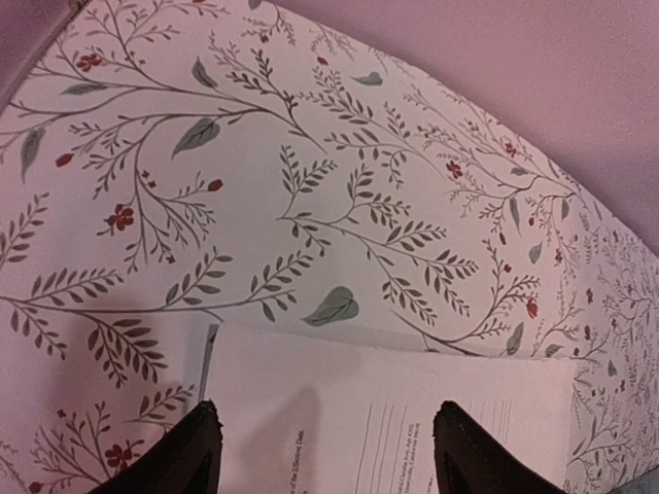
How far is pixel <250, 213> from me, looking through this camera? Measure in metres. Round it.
0.18
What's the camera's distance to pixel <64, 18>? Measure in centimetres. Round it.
16
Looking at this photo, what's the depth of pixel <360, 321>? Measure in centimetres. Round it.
18
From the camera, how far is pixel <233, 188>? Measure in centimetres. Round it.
18
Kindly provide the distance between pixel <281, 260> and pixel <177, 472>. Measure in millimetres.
123
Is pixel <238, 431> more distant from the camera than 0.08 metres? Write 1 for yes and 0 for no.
1
